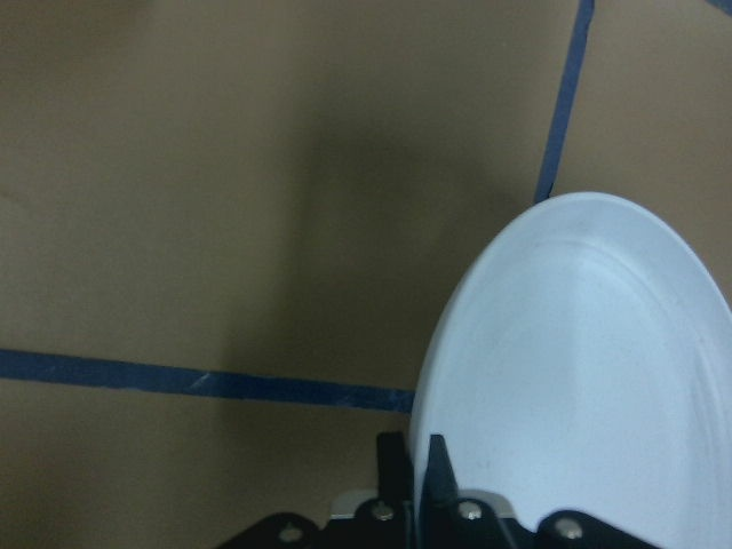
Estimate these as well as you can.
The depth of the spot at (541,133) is 25.1 cm.
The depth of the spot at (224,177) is 19.8 cm.
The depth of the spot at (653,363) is 24.0 cm.
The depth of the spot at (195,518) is 20.6 cm.
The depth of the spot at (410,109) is 22.4 cm.
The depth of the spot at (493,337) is 20.9 cm.
